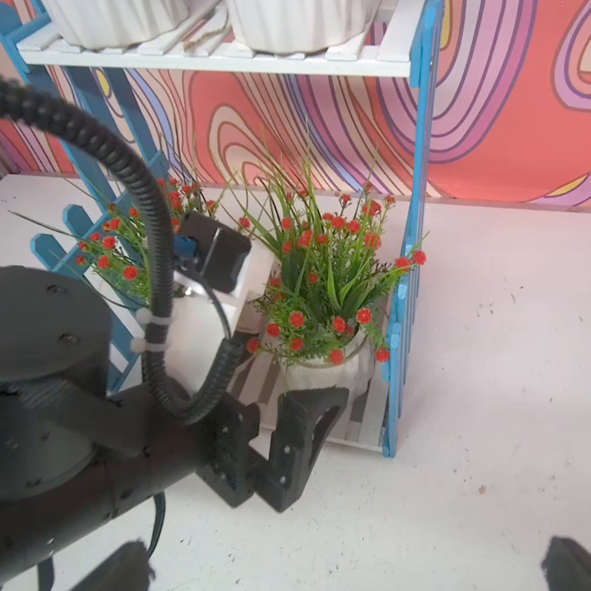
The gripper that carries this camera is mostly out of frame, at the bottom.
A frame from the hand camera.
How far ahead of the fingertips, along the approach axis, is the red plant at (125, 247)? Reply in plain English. Depth-wise, along the approach, the red plant at (125, 247) lies in front of the fingers by 31.4 cm.
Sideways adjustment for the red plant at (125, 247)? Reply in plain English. The side offset from the fingertips to the red plant at (125, 247) works out to 22.0 cm left.
